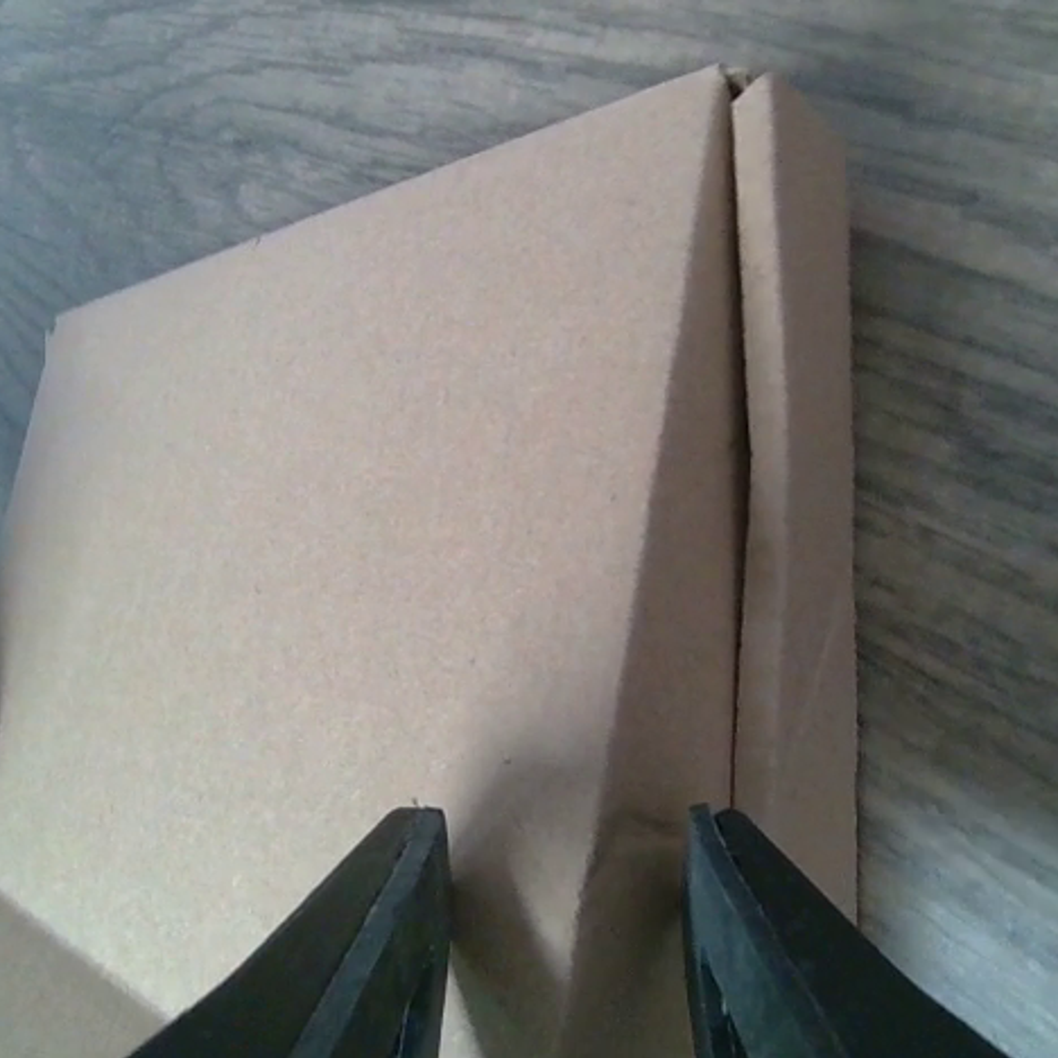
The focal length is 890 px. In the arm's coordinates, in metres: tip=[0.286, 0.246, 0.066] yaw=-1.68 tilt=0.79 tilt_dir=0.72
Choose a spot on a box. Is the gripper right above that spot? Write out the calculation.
Box: at (353, 566)
Spot straight below the gripper: (566, 860)
Offset right in the picture ≈ -0.042 m
Offset up in the picture ≈ 0.033 m
Picture right, in the arm's axes = (cos(yaw), sin(yaw)) = (cos(-1.68), sin(-1.68)) = (-0.109, -0.994)
Picture up, in the arm's axes = (-sin(yaw), cos(yaw)) = (0.994, -0.109)
Move = offset right * picture right + offset up * picture up = -0.042 * (-0.109, -0.994) + 0.033 * (0.994, -0.109) = (0.037, 0.038) m
New position = tip + move = (0.286, 0.246) + (0.037, 0.038) = (0.323, 0.284) m
Distance to move = sqrt(0.037^2 + 0.038^2) = 0.053 m
Lined up (within 0.02 m)? 0.053 >= 0.02, so no
